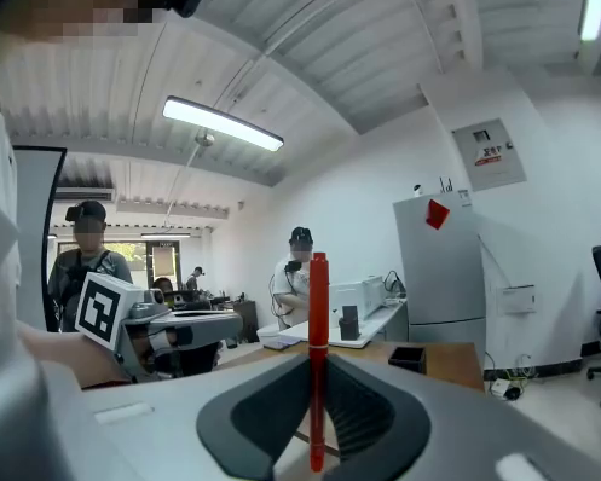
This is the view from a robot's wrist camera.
Of point <329, 169> and point <446, 163>, which sits deeper in the scene? Answer in a sentence.
Answer:
Point <329, 169> is the farther one.
I need the depth offset of point <169, 191> relative to point <318, 233>, please. I need it in m. Answer in a sentence.
Answer:
It's 0.58 m deeper.
Nearer to camera: point <202, 127>, or point <231, 174>? Tell me briefly.
Answer:
Closer: point <202, 127>
Point <329, 169> to point <231, 174>, how far in m? Tell me briefly.
Answer:
Roughly 1.43 m.
